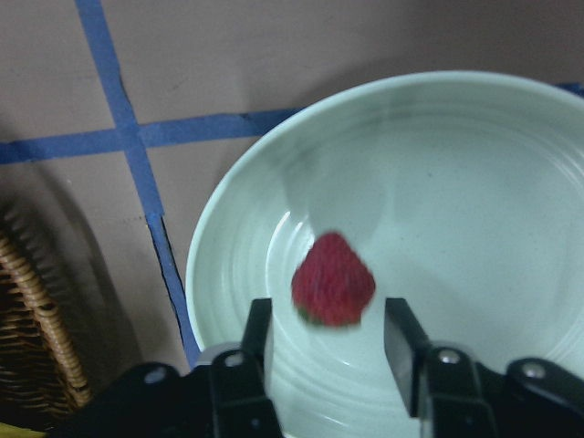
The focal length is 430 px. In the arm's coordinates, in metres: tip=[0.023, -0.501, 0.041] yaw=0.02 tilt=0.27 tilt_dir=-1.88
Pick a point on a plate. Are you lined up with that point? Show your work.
Plate: pixel (444, 172)
Spot straight below the gripper: (331, 305)
Gap right in the picture ≈ 0.042 m
Gap up in the picture ≈ 0.046 m
Picture right, in the arm's axes = (cos(yaw), sin(yaw)) = (cos(0.02), sin(0.02)) = (1.000, 0.020)
Picture up, in the arm's axes = (-sin(yaw), cos(yaw)) = (-0.020, 1.000)
Move = gap right · picture right + gap up · picture up = 0.042 · (1.000, 0.020) + 0.046 · (-0.020, 1.000) = (0.041, 0.047) m
Target = tip + move = (0.023, -0.501) + (0.041, 0.047) = (0.064, -0.454) m
Distance to move = √(0.041² + 0.047²) = 0.062 m
Lined up (within 0.02 m)? 0.062 ≥ 0.02, so no
